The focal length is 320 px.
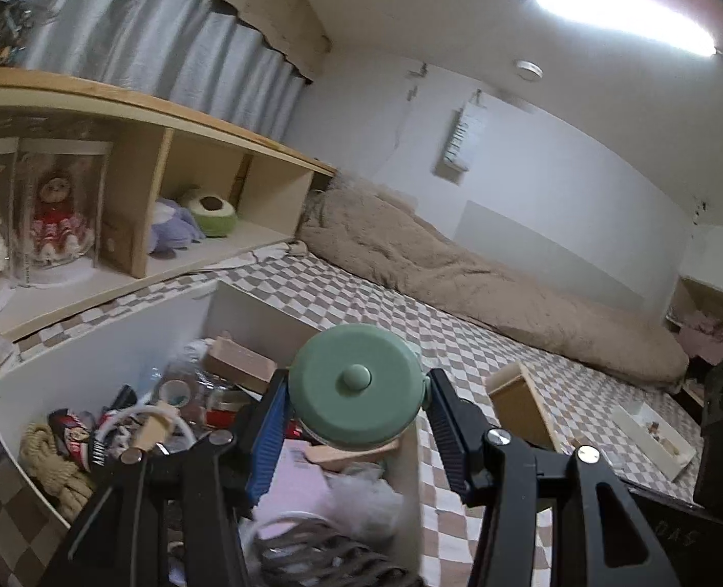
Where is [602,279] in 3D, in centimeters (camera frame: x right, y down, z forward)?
(120.5, -7.3, 123.3)

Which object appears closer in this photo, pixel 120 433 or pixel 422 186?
pixel 120 433

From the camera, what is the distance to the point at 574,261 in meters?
1.245

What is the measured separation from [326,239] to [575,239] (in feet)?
3.753

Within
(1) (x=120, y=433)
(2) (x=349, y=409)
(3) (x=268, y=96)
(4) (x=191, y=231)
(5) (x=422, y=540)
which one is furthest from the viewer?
(3) (x=268, y=96)

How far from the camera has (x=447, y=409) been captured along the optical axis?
3.73 inches

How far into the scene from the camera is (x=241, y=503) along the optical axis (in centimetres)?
6.3

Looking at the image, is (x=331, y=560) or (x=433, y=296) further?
(x=433, y=296)

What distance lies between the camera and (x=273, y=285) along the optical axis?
0.699 m

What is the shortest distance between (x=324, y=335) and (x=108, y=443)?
0.194m

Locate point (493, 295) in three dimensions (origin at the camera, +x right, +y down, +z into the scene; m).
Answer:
(0.482, 0.007, 1.077)

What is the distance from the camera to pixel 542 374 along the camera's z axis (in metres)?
0.804

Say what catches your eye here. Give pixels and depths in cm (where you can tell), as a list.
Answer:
- white box (94,339): 16.9 cm
- white tray (652,439)
- round mint-green tape measure (356,387): 10.7 cm
- small wooden box (524,407): 14.2 cm
- beige duvet (463,273): 110.8 cm

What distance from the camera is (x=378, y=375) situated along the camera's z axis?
0.366 feet

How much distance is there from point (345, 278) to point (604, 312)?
112.5cm

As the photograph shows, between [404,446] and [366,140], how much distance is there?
1303 mm

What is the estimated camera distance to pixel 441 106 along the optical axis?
1184 millimetres

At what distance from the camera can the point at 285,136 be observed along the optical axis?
1314 mm
